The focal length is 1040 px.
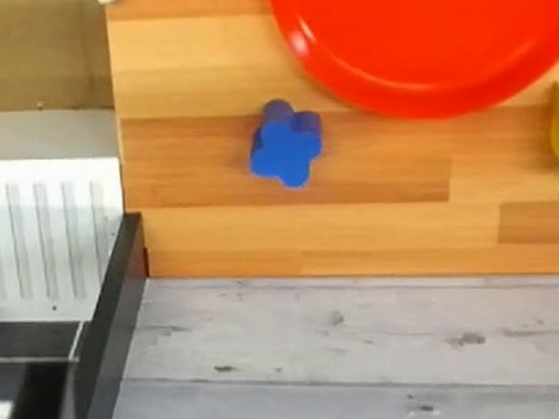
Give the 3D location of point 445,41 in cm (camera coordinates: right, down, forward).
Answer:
(9.1, -9.3, 60.0)

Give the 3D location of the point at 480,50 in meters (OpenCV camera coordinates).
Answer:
(0.110, -0.088, 0.600)

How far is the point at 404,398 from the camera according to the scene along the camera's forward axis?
535 mm

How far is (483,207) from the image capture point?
24.95 inches

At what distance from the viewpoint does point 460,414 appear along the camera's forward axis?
1.716ft

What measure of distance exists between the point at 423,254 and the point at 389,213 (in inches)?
1.36

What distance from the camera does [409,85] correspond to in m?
0.61

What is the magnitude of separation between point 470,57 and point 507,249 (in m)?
0.12

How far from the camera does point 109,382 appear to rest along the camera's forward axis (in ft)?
1.77

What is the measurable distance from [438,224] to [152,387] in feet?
0.67

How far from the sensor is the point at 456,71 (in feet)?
1.98

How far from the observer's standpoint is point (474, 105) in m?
0.59

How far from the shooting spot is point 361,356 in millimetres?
576

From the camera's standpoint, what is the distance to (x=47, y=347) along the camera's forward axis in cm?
68.2

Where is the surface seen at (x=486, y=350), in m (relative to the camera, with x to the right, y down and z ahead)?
(0.111, 0.077, 0.573)

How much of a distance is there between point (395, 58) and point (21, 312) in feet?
0.99
